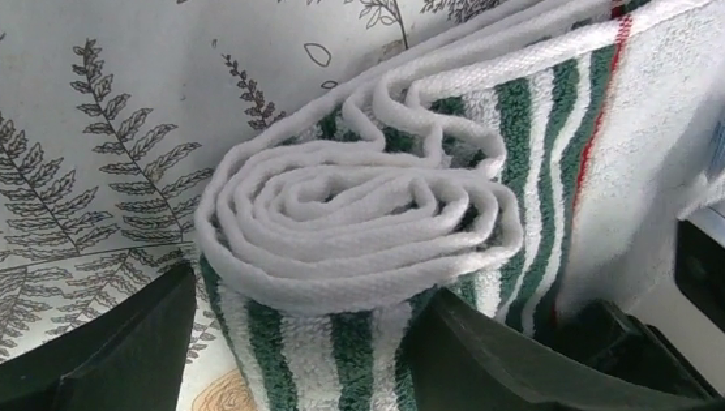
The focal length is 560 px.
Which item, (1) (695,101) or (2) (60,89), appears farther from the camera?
(1) (695,101)

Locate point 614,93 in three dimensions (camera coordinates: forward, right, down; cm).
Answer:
(16.6, 7.1, -3.2)

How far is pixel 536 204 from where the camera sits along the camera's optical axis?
17.7 cm

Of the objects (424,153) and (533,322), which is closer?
(424,153)

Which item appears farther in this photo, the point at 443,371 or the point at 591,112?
the point at 591,112

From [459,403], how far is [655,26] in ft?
0.391

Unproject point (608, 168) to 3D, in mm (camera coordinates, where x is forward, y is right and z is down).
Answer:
(191, 79, -12)

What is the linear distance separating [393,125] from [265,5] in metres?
0.039

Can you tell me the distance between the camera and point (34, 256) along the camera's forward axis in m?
0.117

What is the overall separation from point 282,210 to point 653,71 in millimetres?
121

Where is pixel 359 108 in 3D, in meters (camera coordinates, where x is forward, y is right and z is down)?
(0.132, -0.001, -0.023)

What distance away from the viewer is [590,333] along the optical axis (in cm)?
24.0

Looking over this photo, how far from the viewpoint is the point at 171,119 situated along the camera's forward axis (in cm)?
11.6

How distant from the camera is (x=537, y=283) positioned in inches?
8.21

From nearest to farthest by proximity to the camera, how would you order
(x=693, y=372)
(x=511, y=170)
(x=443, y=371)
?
(x=443, y=371)
(x=511, y=170)
(x=693, y=372)

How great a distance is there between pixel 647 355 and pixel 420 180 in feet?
0.528

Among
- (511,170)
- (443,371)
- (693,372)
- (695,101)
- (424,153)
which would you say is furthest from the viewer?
(693,372)

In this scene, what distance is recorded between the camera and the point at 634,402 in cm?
6.7

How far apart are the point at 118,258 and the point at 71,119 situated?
4.0 centimetres

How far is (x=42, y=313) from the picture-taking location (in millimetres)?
127

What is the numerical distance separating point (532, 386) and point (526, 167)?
97 millimetres

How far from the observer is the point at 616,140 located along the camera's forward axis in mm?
181

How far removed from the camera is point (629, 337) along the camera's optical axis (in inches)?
8.97
